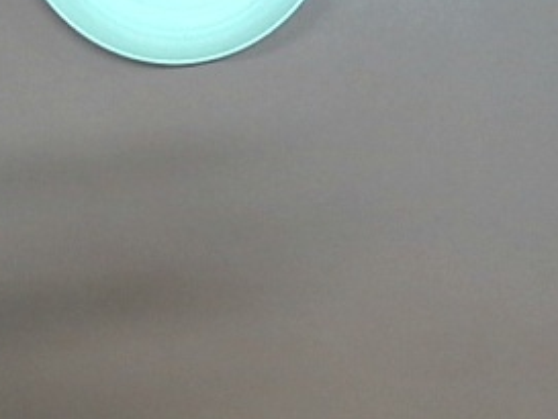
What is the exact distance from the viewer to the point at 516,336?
2.079ft

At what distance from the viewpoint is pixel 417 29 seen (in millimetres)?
578

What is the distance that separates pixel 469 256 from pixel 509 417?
0.471 ft

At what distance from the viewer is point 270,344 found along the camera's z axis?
62.9 centimetres

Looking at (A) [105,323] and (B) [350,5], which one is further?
(A) [105,323]

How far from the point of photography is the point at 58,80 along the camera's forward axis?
0.577m

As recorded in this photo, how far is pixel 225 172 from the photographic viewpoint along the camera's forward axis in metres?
0.596

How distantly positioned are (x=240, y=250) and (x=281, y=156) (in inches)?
3.13

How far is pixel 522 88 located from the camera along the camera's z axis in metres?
0.590

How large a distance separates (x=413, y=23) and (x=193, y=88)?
0.166m

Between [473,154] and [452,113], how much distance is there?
0.114 feet

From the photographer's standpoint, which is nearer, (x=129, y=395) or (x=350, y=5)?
(x=350, y=5)

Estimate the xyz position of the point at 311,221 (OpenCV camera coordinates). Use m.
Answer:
(0.024, 0.010, 0.607)

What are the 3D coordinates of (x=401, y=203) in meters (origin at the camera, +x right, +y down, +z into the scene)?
(0.092, -0.004, 0.606)

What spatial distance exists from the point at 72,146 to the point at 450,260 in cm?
30.1

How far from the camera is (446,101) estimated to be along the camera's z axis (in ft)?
1.936

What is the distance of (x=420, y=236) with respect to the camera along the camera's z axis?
2.011ft

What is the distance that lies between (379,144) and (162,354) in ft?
0.778

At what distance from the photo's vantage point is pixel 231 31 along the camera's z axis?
0.561 meters

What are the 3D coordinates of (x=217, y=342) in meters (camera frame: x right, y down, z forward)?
(-0.049, 0.106, 0.627)
